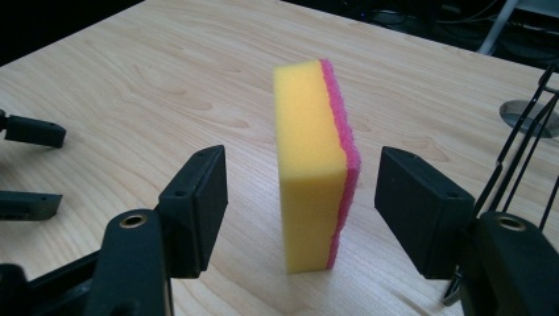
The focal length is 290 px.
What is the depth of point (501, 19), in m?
1.19
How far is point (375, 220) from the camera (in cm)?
20.3
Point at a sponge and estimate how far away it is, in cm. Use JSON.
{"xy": [310, 163], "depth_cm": 10.2}
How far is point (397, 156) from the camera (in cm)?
9.5
